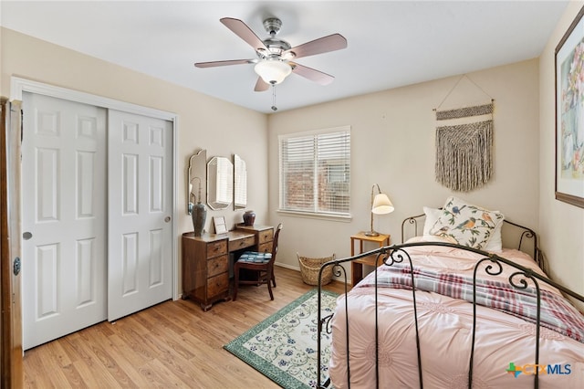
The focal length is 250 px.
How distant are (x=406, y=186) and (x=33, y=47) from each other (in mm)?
3876

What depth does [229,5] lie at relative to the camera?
172 centimetres

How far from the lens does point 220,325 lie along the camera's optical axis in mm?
2510

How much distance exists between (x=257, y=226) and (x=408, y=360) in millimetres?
2864

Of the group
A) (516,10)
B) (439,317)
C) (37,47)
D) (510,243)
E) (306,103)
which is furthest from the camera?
(306,103)

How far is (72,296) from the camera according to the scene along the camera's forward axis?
236 cm

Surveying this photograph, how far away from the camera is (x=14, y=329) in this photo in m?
1.23

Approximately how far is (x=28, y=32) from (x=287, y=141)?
3.02 meters

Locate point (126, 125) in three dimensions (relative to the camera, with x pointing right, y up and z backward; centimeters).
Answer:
(-174, 72, -268)

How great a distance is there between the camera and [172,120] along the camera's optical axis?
9.92 feet

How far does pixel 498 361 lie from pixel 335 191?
287 centimetres

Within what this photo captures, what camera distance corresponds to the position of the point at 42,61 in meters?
2.14

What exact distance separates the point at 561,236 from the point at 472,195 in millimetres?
1018

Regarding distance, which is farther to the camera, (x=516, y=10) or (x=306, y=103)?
(x=306, y=103)

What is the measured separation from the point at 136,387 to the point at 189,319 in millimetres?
880

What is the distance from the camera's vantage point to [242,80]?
2947mm

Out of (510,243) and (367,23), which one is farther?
(510,243)

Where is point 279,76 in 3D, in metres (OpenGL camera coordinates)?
(-0.09, 0.88, -1.89)

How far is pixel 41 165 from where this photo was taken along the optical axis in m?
2.16

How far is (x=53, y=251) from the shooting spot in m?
2.25

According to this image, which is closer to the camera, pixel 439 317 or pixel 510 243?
pixel 439 317

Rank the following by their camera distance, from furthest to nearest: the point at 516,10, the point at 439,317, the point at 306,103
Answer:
the point at 306,103
the point at 516,10
the point at 439,317

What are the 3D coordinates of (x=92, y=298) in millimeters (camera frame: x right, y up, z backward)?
(-1953, -1014, -2494)
